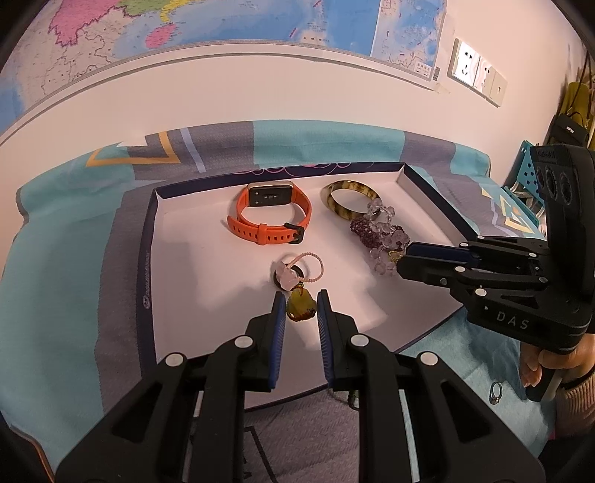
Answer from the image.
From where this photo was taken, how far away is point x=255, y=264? 17.2 cm
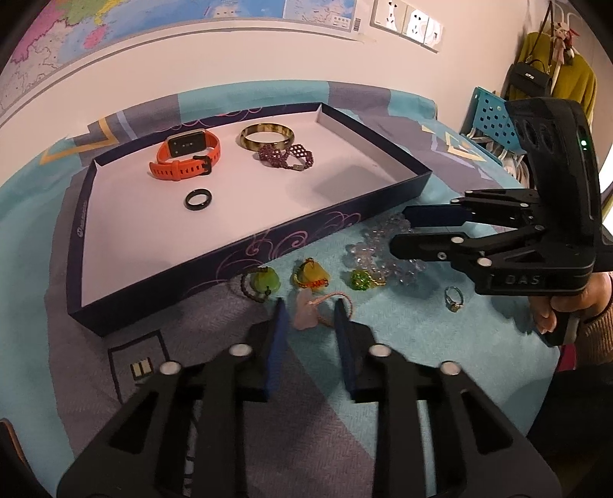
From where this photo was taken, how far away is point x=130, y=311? 9.8 cm
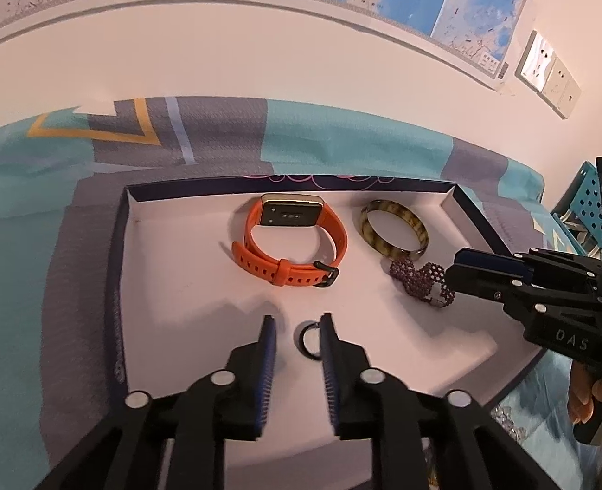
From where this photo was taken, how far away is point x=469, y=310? 19.5 cm
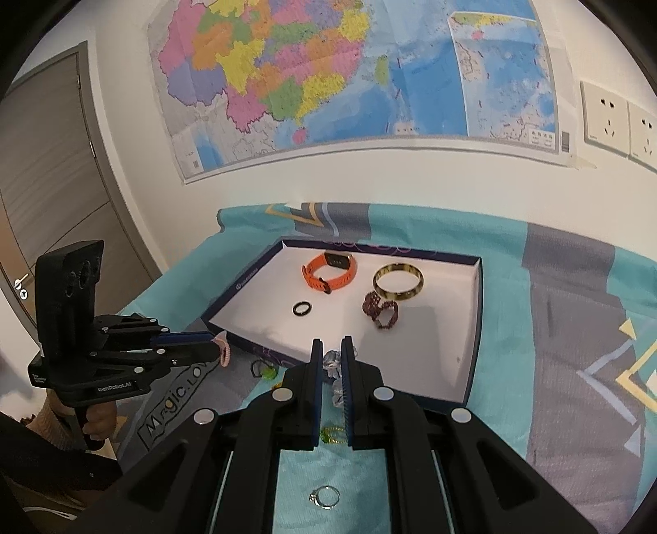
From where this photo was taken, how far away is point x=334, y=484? 14.4 cm
